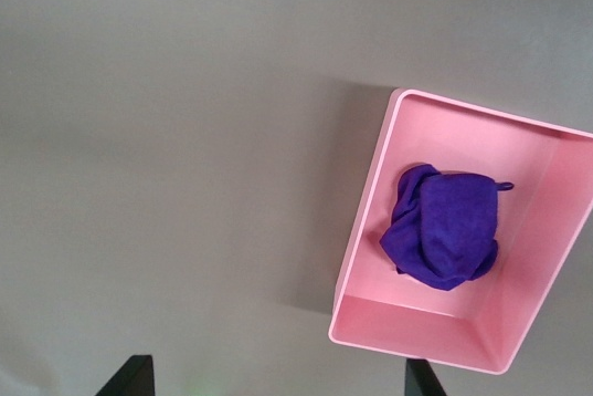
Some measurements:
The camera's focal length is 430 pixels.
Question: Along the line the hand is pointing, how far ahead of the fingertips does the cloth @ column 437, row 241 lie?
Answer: 383 millimeters.

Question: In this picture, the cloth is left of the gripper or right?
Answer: Right.

